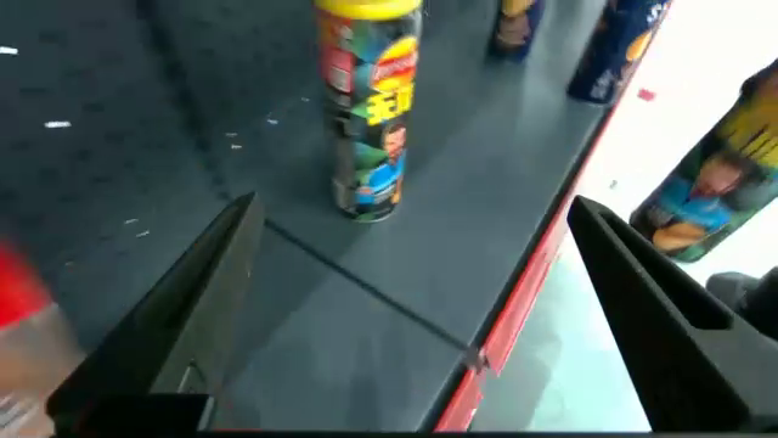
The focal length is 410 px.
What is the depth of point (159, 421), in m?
0.061
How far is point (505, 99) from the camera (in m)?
0.546
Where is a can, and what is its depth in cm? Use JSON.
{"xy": [623, 35], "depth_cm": 47.1}
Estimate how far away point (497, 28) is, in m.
0.569
